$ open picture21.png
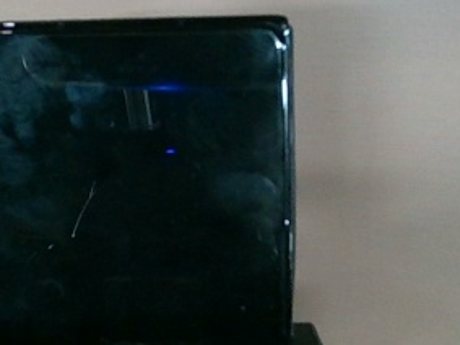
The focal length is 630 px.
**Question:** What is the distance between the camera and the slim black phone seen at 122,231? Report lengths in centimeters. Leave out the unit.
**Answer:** 13.3

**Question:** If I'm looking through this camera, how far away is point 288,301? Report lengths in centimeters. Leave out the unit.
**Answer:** 13.9

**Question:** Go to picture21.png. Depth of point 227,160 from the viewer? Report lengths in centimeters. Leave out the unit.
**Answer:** 13.2

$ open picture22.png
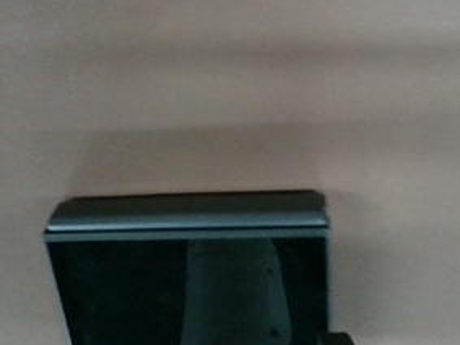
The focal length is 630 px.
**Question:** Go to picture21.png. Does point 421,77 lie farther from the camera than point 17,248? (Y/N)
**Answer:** Y

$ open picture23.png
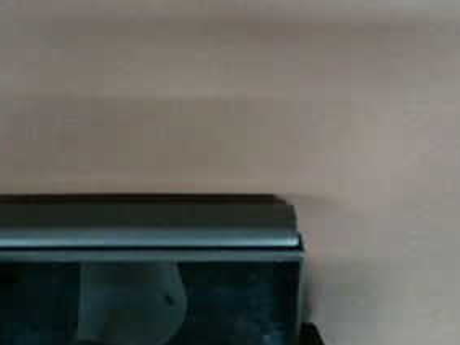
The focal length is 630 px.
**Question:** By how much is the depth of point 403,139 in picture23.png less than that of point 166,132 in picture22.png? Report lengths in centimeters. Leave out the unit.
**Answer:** 2.9

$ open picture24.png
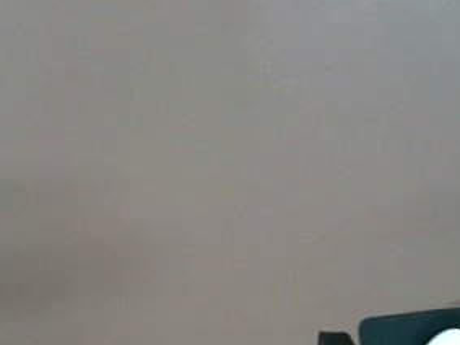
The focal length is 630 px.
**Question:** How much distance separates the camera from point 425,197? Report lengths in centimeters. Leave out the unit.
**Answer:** 60.3

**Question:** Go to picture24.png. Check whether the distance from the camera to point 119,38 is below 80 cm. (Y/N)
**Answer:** Y

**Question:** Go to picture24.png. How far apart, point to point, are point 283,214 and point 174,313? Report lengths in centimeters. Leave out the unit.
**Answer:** 13.8

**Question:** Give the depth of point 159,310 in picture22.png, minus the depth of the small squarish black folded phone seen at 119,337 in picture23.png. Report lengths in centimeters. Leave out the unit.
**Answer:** 3.3

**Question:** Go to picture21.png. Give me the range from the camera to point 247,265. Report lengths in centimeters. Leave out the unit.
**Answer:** 13.6

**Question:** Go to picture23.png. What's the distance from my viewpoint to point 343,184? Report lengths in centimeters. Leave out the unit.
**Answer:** 13.5

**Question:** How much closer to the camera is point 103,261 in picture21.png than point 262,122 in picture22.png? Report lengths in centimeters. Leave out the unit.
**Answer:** 2.3

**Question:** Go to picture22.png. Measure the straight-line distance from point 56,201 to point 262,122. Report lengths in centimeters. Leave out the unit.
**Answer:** 6.1

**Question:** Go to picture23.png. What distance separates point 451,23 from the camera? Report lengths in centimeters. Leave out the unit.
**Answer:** 11.8

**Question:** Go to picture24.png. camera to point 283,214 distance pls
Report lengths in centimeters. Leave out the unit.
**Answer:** 59.5

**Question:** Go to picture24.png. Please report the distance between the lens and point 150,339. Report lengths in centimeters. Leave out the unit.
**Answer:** 60.6

